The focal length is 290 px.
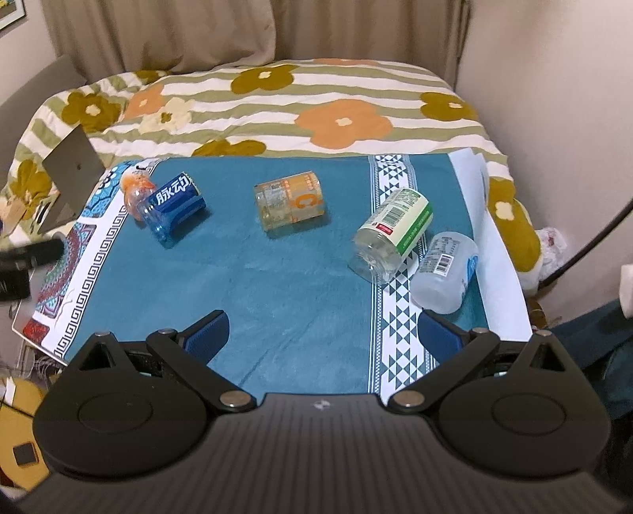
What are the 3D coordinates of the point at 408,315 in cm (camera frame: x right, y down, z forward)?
(9.9, 7.6, 31.4)

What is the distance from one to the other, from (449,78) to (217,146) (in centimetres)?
101.1

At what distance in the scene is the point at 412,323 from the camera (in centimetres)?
30.7

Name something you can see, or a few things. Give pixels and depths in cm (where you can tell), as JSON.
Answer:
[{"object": "teal cloth", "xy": [277, 285], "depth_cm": 33.9}, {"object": "clear white-labelled cup", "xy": [445, 273]}, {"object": "yellow-orange cup", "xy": [291, 205], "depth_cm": 35.2}, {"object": "grey folded stand", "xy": [71, 174], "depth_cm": 69.5}, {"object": "striped flower-print cover", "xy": [309, 103], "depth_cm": 87.3}, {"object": "wall", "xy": [554, 99]}]

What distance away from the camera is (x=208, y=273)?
13.75 inches

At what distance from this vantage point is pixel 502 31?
62.8 cm

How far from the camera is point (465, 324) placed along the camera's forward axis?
296 mm

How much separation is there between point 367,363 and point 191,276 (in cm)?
23.5

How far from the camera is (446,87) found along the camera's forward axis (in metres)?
0.922

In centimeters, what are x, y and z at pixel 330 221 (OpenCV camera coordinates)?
(1.3, -3.4, 38.7)

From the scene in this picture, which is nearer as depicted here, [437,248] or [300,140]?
[437,248]

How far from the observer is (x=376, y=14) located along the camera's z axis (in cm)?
96.7

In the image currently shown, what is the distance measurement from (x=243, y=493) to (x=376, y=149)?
2.453ft

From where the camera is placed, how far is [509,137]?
783 mm

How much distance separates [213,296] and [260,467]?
317 millimetres

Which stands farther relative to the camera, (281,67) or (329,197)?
(281,67)

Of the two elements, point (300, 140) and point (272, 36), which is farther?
point (272, 36)

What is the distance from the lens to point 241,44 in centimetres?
112.1
